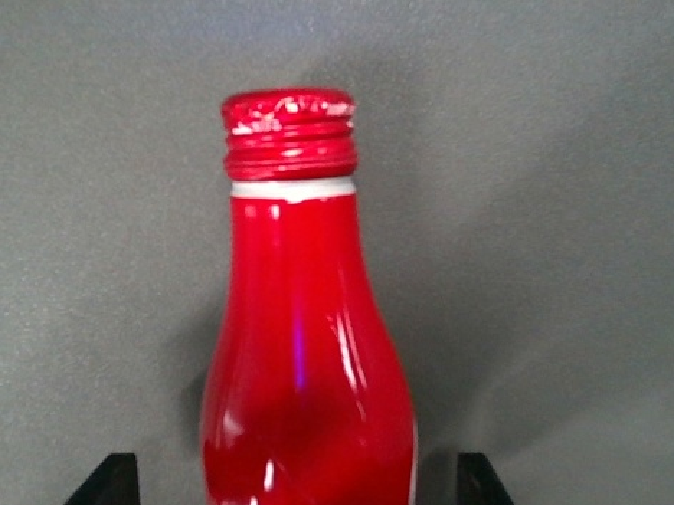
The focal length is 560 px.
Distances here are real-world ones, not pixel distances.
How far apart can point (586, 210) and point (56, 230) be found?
138 millimetres

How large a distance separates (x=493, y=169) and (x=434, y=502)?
0.10 meters

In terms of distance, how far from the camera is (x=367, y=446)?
11.6 centimetres

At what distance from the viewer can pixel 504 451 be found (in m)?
0.16

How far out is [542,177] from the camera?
14.5 cm

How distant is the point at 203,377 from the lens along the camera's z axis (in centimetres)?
15.2

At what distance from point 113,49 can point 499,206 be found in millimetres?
104

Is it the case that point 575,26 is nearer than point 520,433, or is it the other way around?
point 575,26

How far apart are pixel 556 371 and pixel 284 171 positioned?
0.10 metres

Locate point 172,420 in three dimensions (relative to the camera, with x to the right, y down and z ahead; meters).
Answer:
(-0.046, 0.047, 0.153)

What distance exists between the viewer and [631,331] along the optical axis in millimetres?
153

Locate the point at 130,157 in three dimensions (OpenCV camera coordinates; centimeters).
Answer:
(-5.2, -2.4, 13.9)

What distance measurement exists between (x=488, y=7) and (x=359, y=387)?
3.76 inches

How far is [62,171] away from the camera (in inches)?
5.49

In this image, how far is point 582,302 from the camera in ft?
0.50

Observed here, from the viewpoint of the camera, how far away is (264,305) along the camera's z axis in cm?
11.6

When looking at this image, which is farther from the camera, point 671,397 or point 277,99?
point 671,397

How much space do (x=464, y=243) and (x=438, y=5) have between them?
0.194 ft

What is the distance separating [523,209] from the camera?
14.6cm

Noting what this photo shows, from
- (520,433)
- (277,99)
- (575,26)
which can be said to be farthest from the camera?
(520,433)

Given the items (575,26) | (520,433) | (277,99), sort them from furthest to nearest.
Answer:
(520,433), (575,26), (277,99)

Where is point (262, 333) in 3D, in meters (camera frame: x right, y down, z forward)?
(-0.016, 0.017, 0.116)
